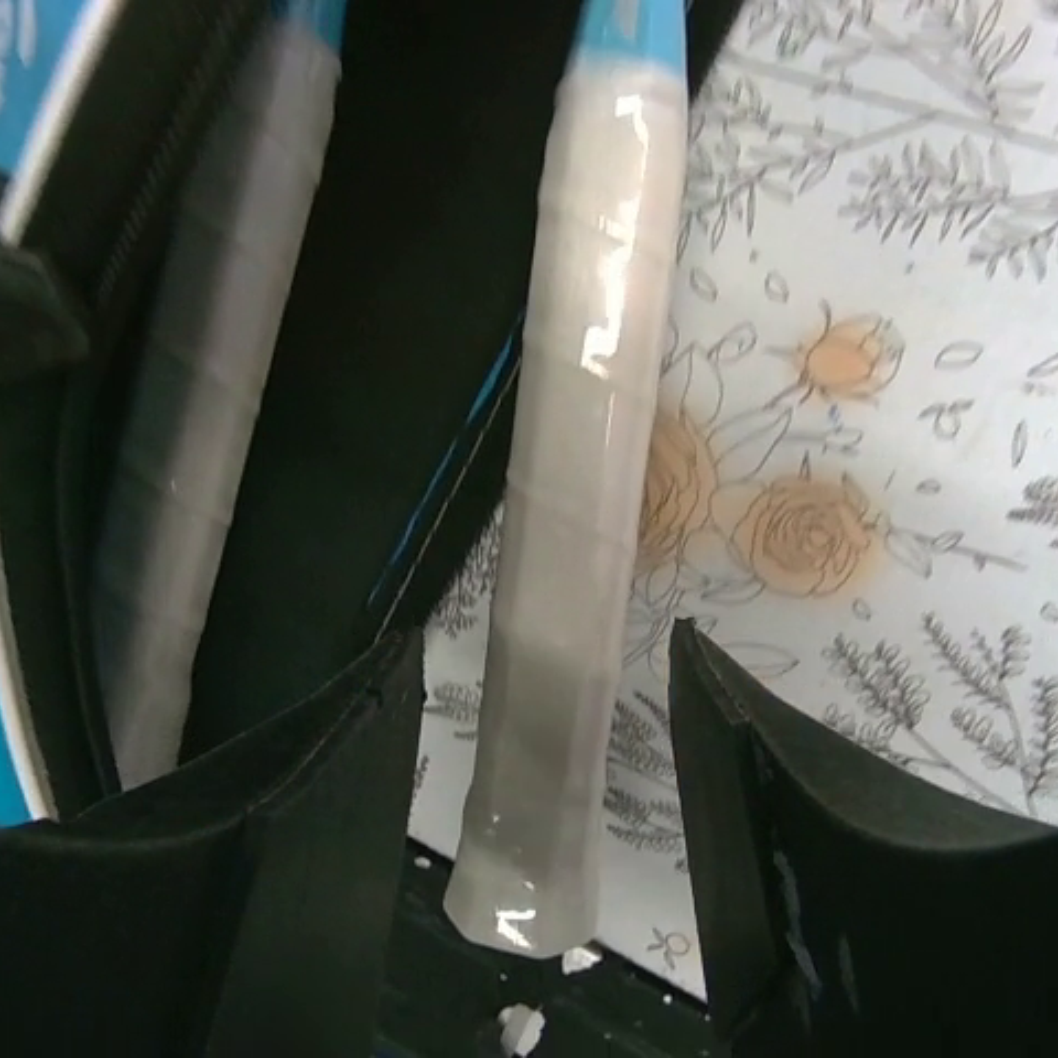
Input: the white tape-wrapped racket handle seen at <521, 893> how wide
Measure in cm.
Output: 2.5 centimeters
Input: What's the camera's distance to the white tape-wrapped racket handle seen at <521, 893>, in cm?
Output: 16.3 centimeters
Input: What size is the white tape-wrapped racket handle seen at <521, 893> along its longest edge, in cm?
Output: 16.0 centimeters
